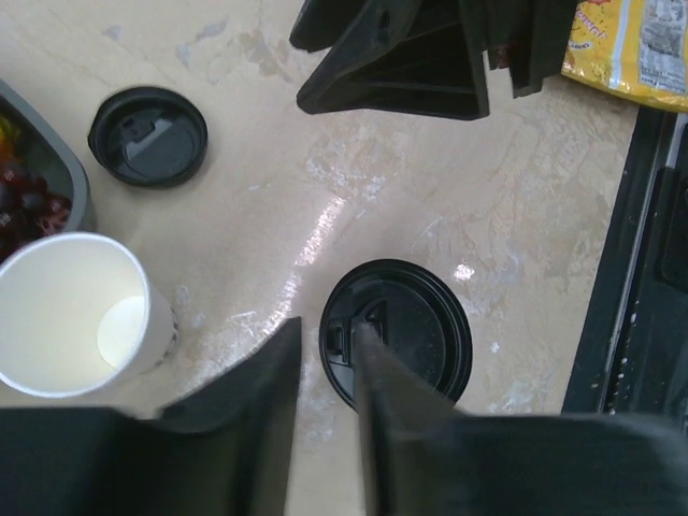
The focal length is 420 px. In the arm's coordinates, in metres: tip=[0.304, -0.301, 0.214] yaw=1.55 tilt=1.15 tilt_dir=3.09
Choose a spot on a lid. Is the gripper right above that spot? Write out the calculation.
Lid: pixel (148, 133)
Where the gripper would land: (321, 352)
Error right in the picture: about -0.152 m
Error up in the picture: about 0.193 m
Picture right, in the arm's axes = (cos(yaw), sin(yaw)) = (cos(1.55), sin(1.55)) = (0.021, 1.000)
Picture up, in the arm's axes = (-sin(yaw), cos(yaw)) = (-1.000, 0.021)
Move = error right * picture right + error up * picture up = -0.152 * (0.021, 1.000) + 0.193 * (-1.000, 0.021) = (-0.196, -0.148) m
Goal = tip + move = (0.304, -0.301) + (-0.196, -0.148) = (0.108, -0.449) m
Distance to move = sqrt((-0.196)^2 + (-0.148)^2) = 0.246 m
Lined up (within 0.02 m)? 0.246 >= 0.02, so no
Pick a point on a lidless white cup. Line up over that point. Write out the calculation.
Lidless white cup: pixel (87, 323)
Where the gripper would land: (321, 352)
Error right in the picture: about -0.172 m
Error up in the picture: about 0.028 m
Picture right, in the arm's axes = (cos(yaw), sin(yaw)) = (cos(1.55), sin(1.55)) = (0.021, 1.000)
Picture up, in the arm's axes = (-sin(yaw), cos(yaw)) = (-1.000, 0.021)
Move = error right * picture right + error up * picture up = -0.172 * (0.021, 1.000) + 0.028 * (-1.000, 0.021) = (-0.032, -0.171) m
Goal = tip + move = (0.304, -0.301) + (-0.032, -0.171) = (0.272, -0.472) m
Distance to move = sqrt((-0.032)^2 + (-0.171)^2) = 0.174 m
Lined up before moving (within 0.02 m)? 0.174 >= 0.02, so no
